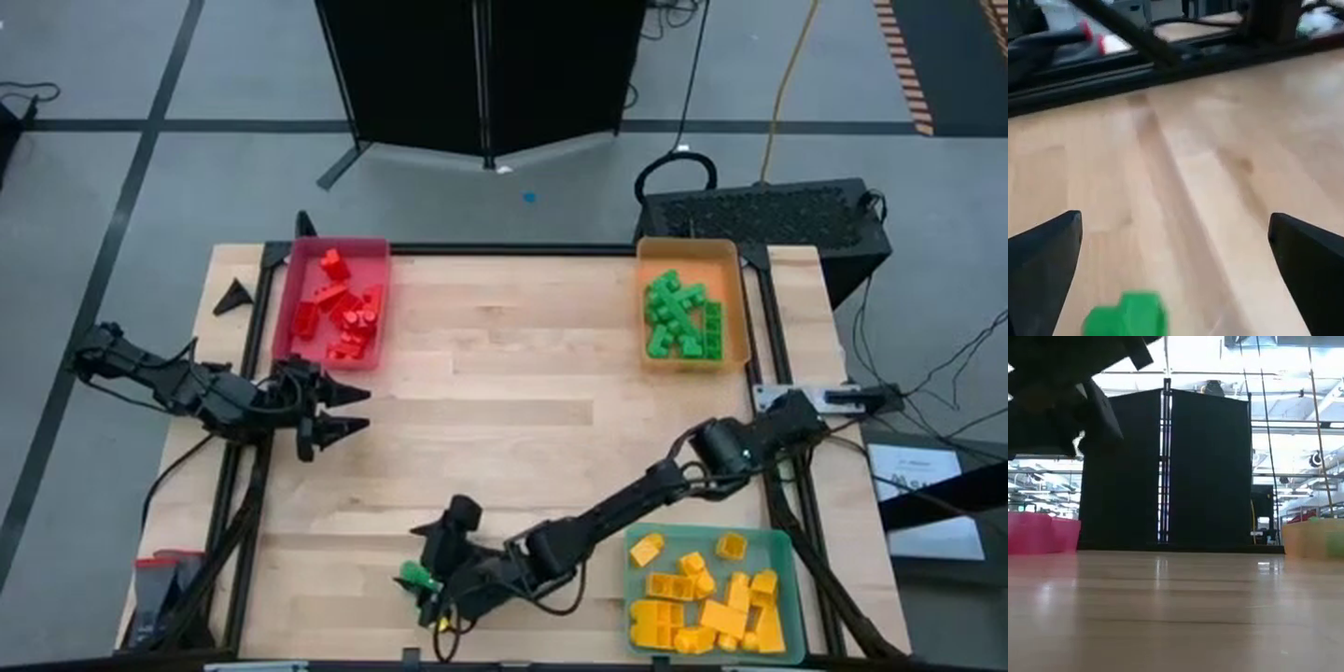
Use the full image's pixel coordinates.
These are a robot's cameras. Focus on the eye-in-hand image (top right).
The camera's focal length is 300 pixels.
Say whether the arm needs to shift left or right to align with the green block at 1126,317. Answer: Confirmed: left.
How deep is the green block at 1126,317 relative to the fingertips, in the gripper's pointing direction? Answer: 1.5 centimetres more.
